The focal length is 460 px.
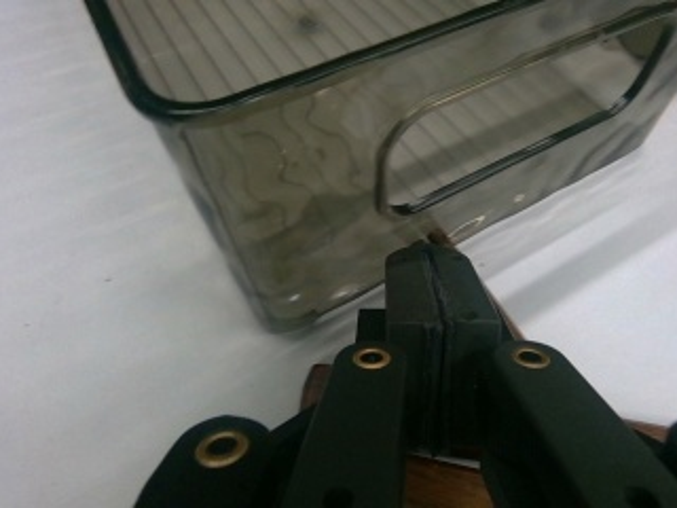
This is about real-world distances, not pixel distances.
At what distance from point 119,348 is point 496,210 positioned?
0.114 m

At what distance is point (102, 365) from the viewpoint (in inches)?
5.07

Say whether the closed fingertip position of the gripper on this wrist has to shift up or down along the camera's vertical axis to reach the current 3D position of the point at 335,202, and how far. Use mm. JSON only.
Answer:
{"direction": "up", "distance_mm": 18}

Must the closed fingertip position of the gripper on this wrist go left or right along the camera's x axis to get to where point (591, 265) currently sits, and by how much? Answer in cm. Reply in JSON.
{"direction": "right", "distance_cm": 5.8}

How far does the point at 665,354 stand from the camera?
0.119 meters

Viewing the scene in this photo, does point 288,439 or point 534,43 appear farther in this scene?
point 534,43

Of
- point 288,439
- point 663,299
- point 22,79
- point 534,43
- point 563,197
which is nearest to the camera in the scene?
point 288,439

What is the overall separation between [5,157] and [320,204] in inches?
5.60

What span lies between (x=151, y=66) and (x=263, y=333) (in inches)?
5.16

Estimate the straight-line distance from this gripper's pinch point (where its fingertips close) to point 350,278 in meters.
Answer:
0.019

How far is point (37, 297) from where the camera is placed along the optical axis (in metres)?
0.141

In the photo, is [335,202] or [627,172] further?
[627,172]

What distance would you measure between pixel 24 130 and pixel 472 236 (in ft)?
0.547

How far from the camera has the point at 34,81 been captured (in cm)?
19.4

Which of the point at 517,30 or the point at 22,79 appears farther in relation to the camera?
the point at 22,79

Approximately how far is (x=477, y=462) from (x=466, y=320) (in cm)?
2.8

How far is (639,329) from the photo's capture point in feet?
0.404

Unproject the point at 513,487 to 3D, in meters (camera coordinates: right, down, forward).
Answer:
(0.025, 0.033, 0.062)

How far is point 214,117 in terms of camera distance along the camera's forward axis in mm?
64

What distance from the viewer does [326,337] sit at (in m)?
0.128

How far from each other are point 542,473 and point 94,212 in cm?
15.2

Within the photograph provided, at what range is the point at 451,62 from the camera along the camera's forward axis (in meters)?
0.078

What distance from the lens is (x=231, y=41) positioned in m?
0.202

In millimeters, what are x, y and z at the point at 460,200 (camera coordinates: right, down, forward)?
(32, -14, 117)

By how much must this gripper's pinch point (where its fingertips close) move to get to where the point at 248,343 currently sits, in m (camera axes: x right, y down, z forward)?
(-0.044, 0.017, 0.017)

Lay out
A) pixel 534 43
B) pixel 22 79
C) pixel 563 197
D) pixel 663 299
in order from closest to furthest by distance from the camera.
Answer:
pixel 534 43
pixel 663 299
pixel 563 197
pixel 22 79

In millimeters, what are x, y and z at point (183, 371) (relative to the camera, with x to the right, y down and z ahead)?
(-41, 31, 126)
